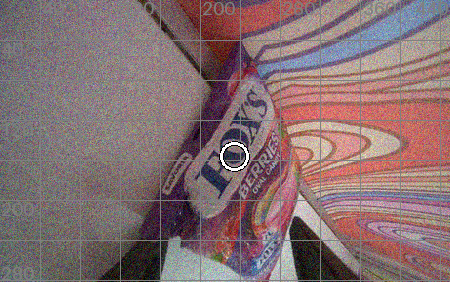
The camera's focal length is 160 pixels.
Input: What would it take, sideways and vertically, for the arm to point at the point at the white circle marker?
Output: right 0.6 cm, up 3.5 cm
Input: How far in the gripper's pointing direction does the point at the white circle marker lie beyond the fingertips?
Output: about 2.1 cm
